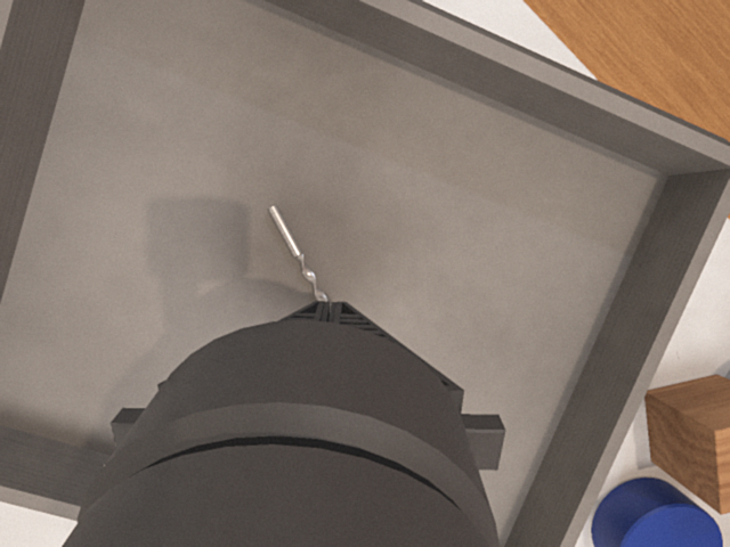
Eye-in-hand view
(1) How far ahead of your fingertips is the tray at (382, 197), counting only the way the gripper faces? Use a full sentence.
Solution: The forward offset of the tray at (382, 197) from the gripper's fingertips along the gripper's pointing direction is 1.6 inches.
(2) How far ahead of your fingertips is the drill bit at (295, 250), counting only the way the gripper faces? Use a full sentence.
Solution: The forward offset of the drill bit at (295, 250) from the gripper's fingertips along the gripper's pointing direction is 1.1 inches.
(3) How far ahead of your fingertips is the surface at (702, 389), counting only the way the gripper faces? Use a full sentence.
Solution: The forward offset of the surface at (702, 389) from the gripper's fingertips along the gripper's pointing direction is 1.0 inches.
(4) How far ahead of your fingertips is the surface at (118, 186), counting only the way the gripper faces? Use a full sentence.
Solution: The forward offset of the surface at (118, 186) from the gripper's fingertips along the gripper's pointing direction is 1.4 inches.
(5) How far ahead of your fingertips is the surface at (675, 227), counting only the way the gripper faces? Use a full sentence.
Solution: The forward offset of the surface at (675, 227) from the gripper's fingertips along the gripper's pointing direction is 1.2 inches.
